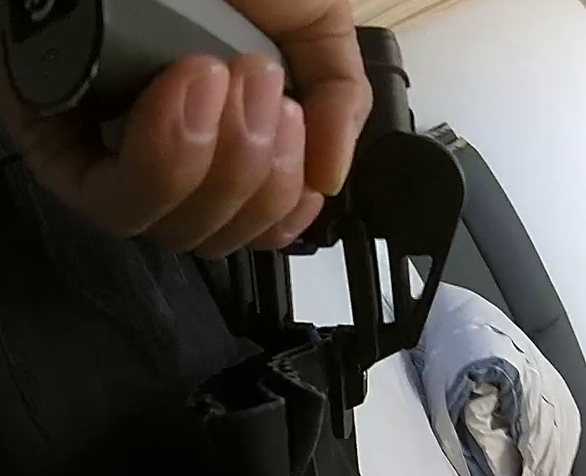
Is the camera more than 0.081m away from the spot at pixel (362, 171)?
yes
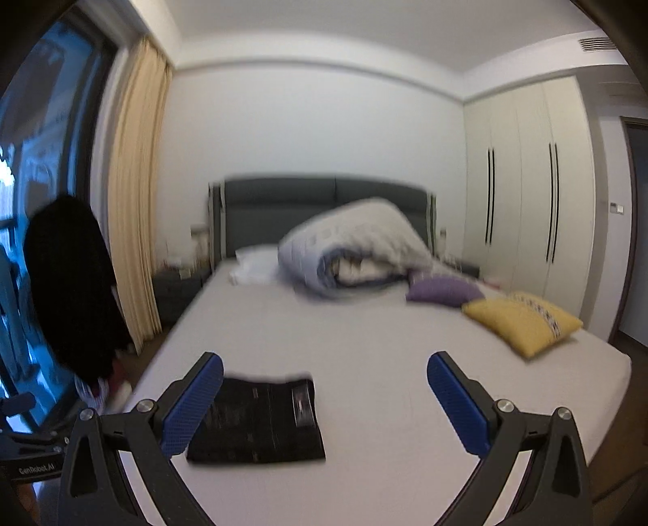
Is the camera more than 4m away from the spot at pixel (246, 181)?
no
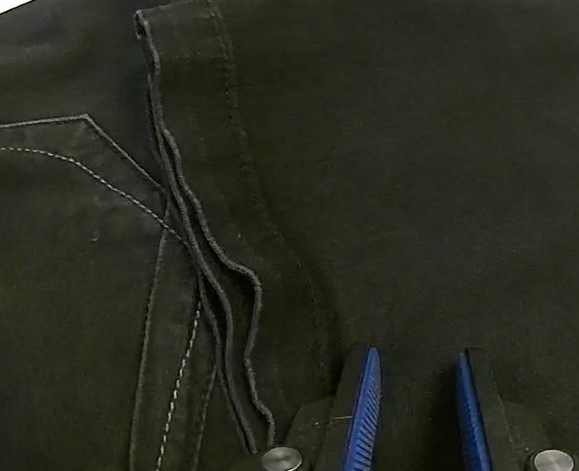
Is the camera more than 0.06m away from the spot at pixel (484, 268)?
yes
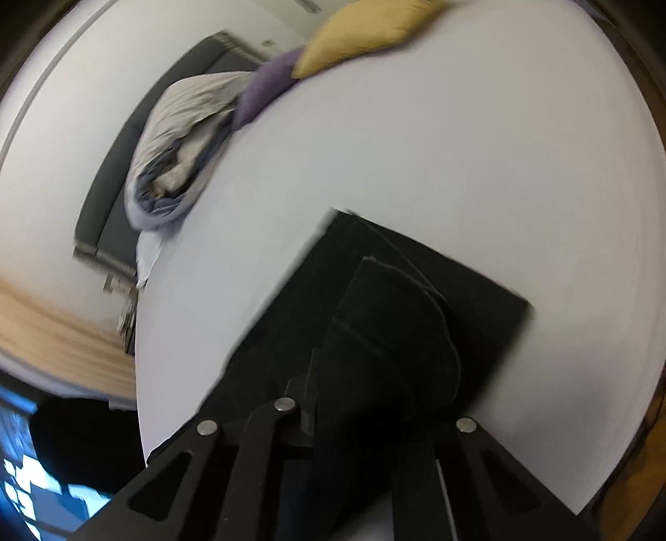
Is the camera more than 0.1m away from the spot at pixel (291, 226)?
yes
